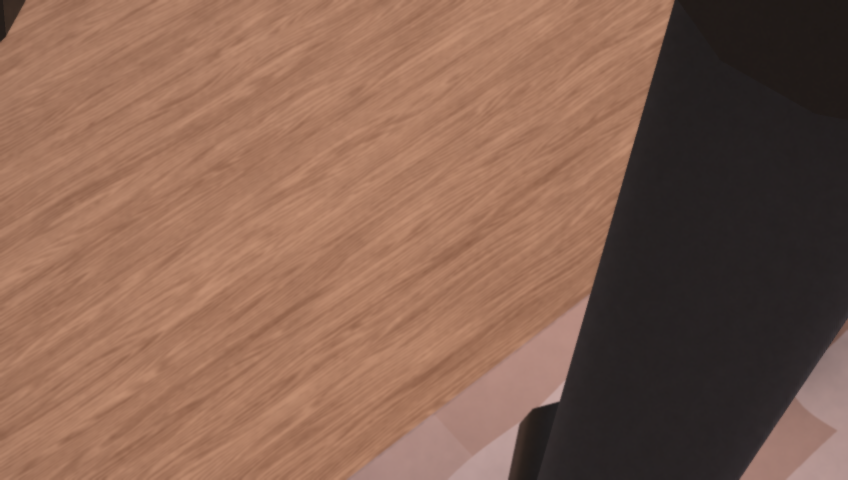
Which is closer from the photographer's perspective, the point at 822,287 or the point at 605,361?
the point at 822,287

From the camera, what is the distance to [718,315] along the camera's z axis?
30.5cm

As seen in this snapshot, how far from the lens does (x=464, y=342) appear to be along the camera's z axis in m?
1.44

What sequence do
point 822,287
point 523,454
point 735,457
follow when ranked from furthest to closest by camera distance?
1. point 523,454
2. point 735,457
3. point 822,287

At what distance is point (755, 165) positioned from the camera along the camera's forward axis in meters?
0.26

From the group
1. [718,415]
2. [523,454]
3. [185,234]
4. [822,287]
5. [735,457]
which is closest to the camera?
[822,287]

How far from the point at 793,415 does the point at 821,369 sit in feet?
0.12

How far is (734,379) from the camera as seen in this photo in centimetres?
33.1

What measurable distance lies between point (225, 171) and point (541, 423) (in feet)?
3.51

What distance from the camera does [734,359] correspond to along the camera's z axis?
1.054 feet

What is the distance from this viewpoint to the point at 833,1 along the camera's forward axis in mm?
191

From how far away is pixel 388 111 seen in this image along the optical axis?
1.62m

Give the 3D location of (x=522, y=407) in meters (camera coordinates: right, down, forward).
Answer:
(0.056, 0.095, 0.692)

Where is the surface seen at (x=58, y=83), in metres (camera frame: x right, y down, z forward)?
(-0.491, -0.210, 1.644)

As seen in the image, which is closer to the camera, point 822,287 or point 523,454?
point 822,287

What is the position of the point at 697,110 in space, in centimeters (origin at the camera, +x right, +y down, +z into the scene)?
(5.8, -2.7, 26.0)

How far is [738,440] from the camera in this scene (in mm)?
371

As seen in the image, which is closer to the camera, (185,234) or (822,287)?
(822,287)

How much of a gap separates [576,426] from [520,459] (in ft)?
0.51

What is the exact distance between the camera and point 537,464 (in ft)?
1.79

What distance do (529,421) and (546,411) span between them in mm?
12

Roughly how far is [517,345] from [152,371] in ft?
1.40
